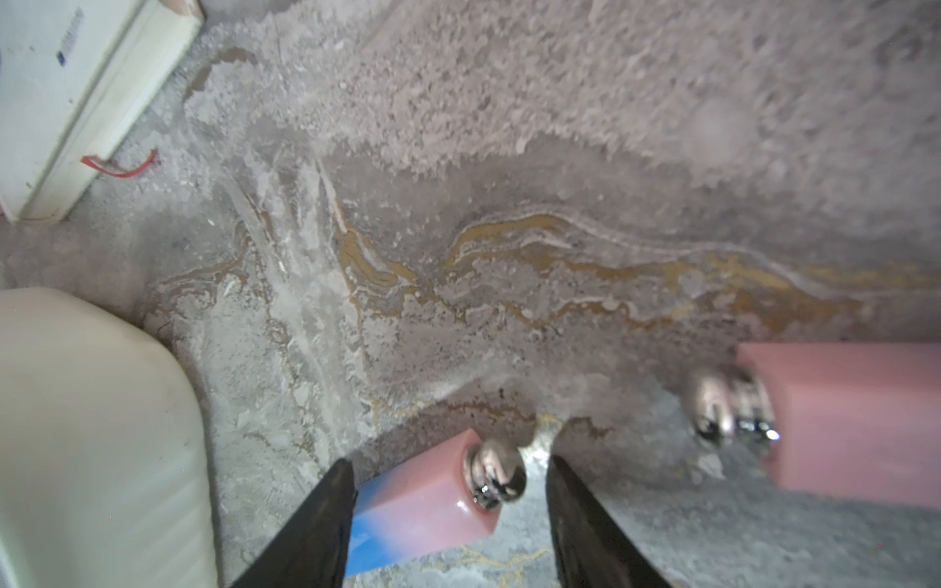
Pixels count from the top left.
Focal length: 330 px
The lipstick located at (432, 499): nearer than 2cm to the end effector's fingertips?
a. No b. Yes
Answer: b. Yes
